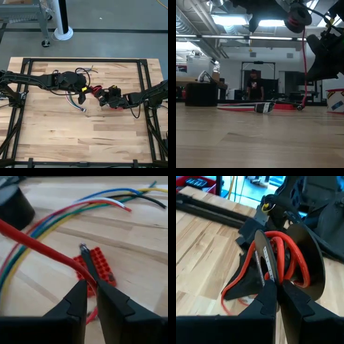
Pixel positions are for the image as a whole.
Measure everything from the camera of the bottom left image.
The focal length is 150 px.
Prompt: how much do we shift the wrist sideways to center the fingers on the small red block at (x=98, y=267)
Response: 16 mm right.

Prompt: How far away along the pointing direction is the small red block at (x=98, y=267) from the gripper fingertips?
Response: 95 mm.

